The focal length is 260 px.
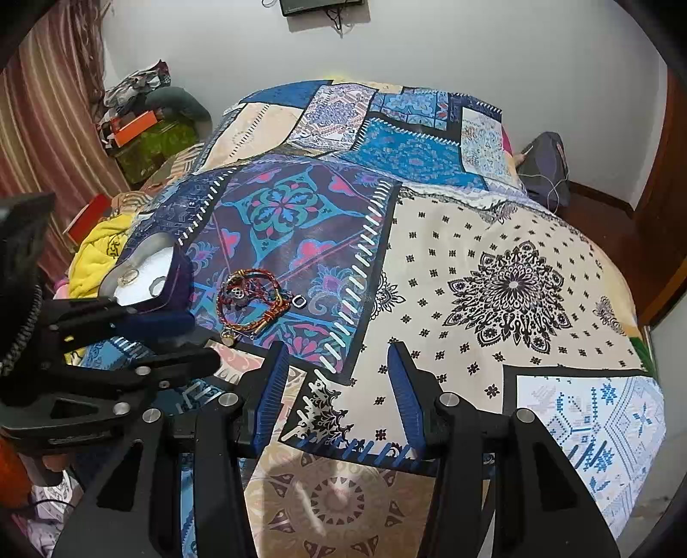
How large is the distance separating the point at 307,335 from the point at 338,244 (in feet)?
0.273

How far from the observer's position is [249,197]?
0.884 feet

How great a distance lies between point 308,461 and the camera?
5.12 inches

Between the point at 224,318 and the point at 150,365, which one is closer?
the point at 150,365

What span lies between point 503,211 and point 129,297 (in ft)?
1.221

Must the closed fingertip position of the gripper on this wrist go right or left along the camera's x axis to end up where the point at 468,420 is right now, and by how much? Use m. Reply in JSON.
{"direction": "right", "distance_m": 0.039}

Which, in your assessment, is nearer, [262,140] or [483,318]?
[483,318]

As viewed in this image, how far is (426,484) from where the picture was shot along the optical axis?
3.58 inches

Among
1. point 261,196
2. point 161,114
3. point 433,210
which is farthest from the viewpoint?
point 161,114

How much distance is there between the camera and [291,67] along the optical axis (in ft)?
3.508

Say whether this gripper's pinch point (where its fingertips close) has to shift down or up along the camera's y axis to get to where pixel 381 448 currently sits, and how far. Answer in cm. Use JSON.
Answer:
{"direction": "down", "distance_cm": 4.9}

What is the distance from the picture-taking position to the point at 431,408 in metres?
0.074

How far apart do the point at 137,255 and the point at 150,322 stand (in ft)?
0.410

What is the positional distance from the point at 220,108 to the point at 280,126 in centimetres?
122.7

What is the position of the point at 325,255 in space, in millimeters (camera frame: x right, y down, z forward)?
(-8, -24, 222)

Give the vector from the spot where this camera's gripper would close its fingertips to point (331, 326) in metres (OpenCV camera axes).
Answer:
(-0.004, -0.005, 0.063)

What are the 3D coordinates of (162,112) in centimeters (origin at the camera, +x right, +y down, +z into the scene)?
(-104.1, -103.6, 109.5)

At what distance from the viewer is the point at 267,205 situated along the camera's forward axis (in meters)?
0.256

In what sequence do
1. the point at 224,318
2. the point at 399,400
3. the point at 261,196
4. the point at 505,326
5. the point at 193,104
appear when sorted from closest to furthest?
the point at 399,400
the point at 505,326
the point at 224,318
the point at 261,196
the point at 193,104

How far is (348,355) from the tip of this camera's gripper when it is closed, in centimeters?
5.0

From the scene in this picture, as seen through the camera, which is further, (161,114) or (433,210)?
(161,114)

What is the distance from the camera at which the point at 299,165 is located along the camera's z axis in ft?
0.974

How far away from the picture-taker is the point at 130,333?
13.5cm

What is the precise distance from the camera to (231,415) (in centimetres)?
7.0

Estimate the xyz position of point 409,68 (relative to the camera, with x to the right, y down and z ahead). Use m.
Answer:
(0.371, -1.074, 0.953)

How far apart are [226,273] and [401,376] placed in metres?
0.190

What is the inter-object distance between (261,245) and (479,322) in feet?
0.634
